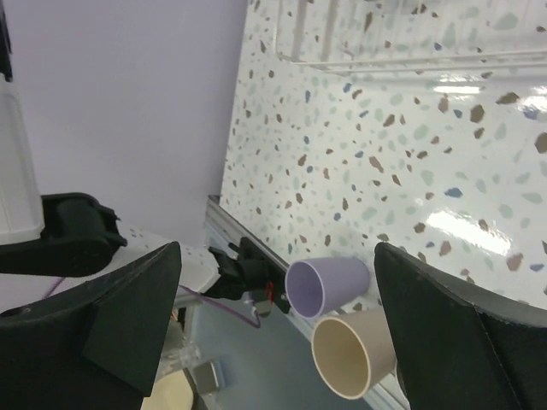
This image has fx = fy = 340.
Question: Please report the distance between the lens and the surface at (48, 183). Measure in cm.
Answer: 66.4 centimetres

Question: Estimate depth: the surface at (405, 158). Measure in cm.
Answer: 43.1 centimetres

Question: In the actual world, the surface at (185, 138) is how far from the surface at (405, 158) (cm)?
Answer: 53.5 centimetres

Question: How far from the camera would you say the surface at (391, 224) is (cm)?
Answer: 45.3 centimetres

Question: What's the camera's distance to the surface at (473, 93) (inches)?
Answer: 14.2 inches

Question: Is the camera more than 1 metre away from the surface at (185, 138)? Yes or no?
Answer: no

